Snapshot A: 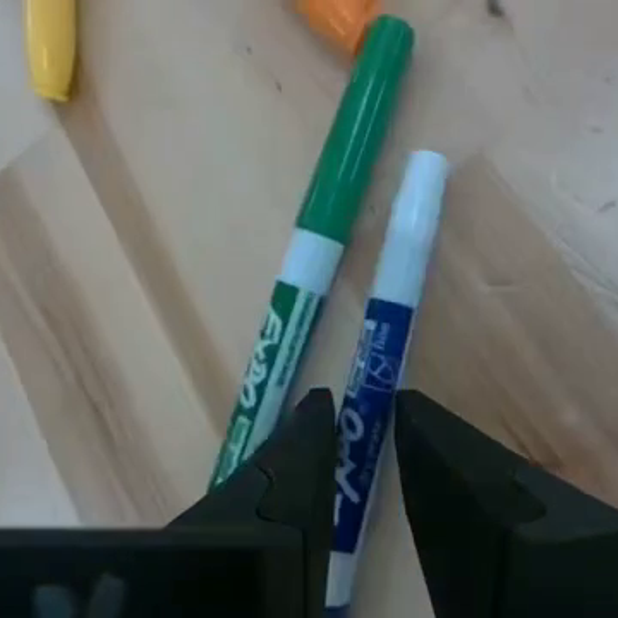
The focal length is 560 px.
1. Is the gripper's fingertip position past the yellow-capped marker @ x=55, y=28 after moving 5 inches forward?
yes
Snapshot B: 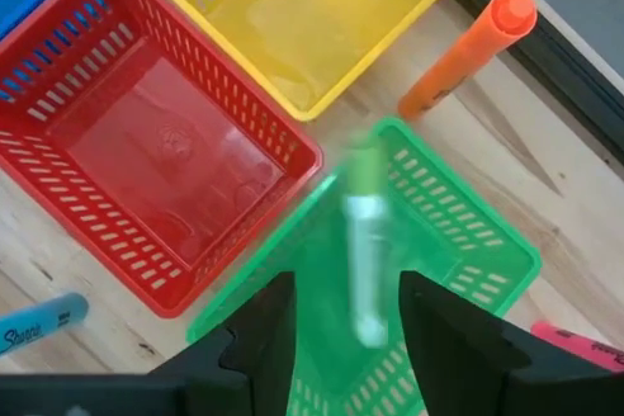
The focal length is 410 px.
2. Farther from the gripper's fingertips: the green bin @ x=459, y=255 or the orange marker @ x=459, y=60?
the green bin
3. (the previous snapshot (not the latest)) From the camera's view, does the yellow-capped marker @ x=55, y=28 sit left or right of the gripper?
left
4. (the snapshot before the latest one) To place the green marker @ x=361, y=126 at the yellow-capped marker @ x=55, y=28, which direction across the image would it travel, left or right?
left
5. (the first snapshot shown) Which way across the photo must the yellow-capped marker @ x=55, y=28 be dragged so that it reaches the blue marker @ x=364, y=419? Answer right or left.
right
